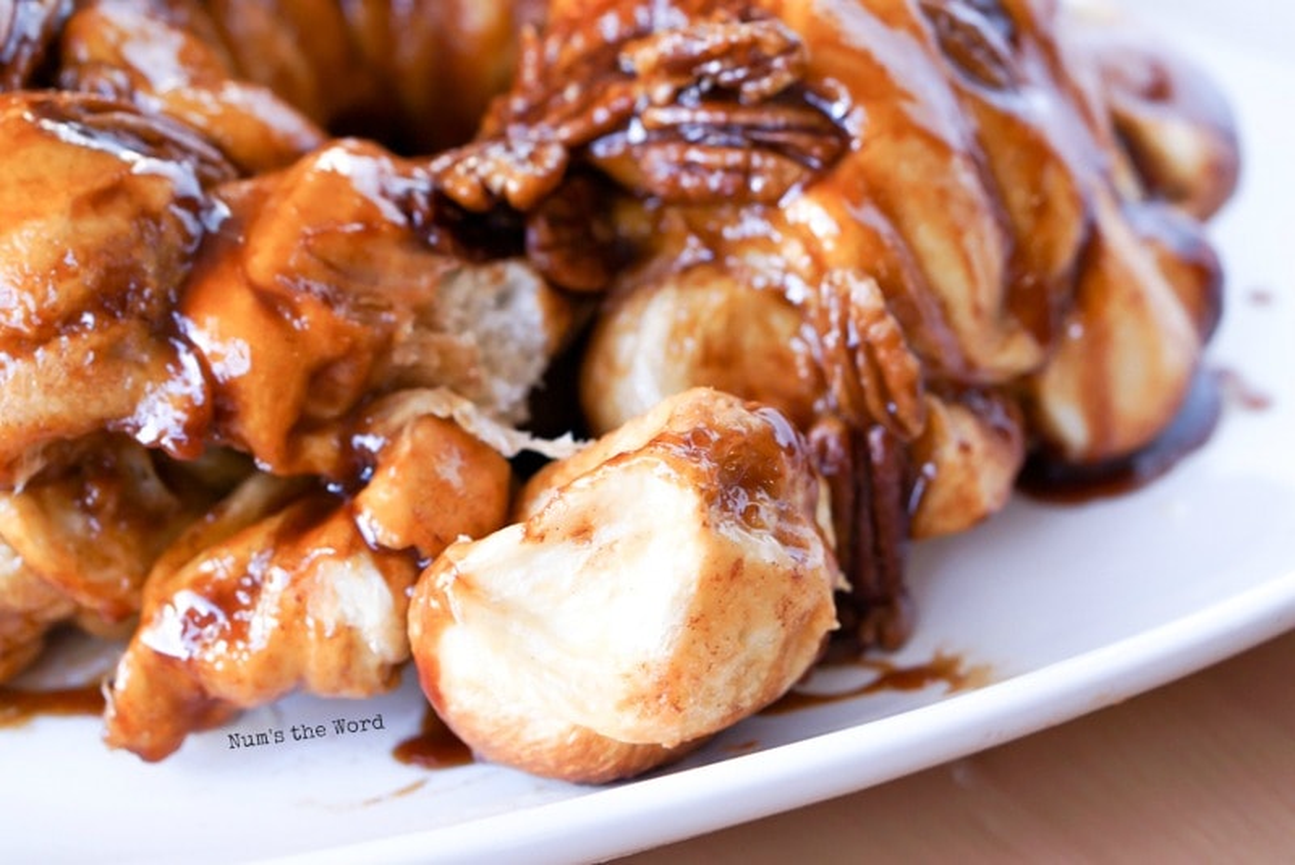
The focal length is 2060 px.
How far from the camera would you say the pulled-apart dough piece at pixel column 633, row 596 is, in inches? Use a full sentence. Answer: The distance between the lens and the pulled-apart dough piece at pixel column 633, row 596 is 9.1 in.
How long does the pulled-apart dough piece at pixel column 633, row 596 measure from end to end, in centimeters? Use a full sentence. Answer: The physical length of the pulled-apart dough piece at pixel column 633, row 596 comes to roughly 5.0 cm.
